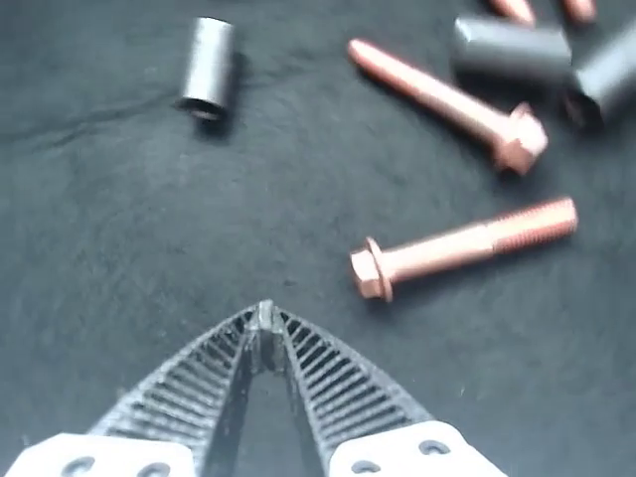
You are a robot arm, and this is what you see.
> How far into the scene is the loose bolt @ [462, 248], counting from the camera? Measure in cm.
I'd say 13.9 cm.
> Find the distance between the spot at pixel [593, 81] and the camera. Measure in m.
Around 0.137 m.
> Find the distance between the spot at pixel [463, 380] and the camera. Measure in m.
I'd say 0.140 m.
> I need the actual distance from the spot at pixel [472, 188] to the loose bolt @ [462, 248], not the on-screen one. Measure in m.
I get 0.020 m.
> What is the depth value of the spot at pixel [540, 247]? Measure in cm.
It's roughly 13.9 cm from the lens.
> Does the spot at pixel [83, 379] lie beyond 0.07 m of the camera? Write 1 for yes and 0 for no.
1
